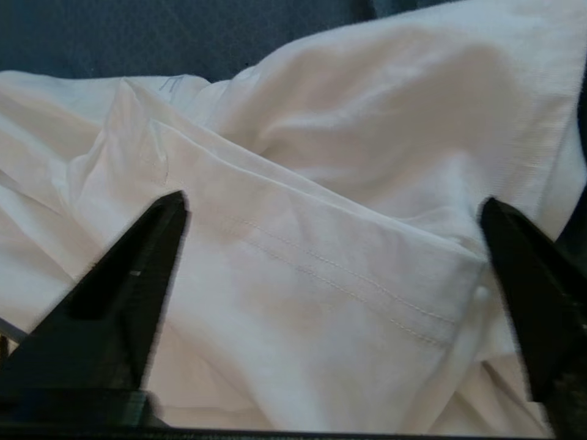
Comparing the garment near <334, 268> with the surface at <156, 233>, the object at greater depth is the garment near <334, 268>.
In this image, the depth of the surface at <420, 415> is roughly 0.117 meters.
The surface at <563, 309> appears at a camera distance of 0.078 meters.
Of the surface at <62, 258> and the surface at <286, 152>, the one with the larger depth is the surface at <62, 258>.
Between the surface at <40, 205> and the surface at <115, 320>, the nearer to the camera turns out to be the surface at <115, 320>.
